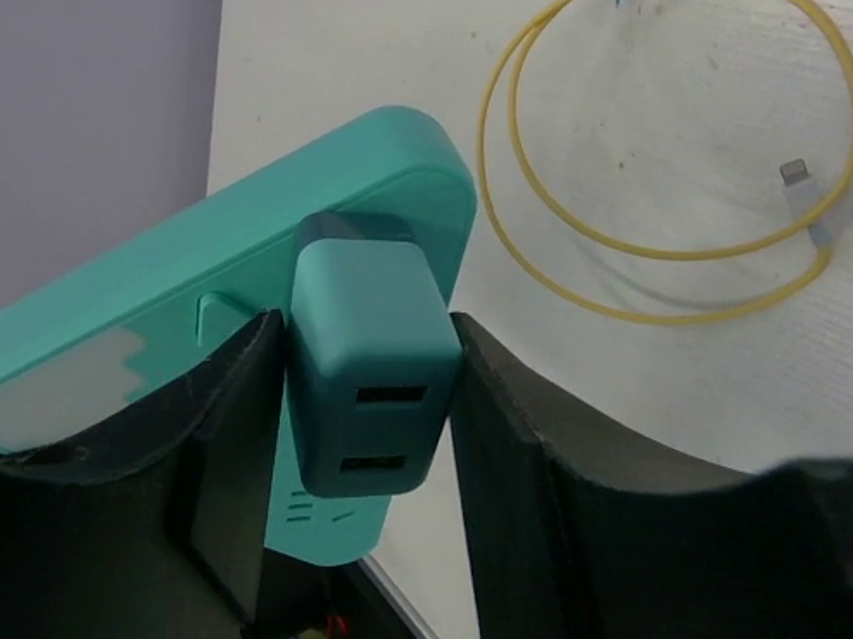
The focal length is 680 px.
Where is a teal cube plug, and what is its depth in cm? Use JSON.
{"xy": [373, 373], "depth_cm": 11.4}
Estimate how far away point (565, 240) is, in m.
0.291
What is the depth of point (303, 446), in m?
0.128
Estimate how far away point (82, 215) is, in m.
0.569
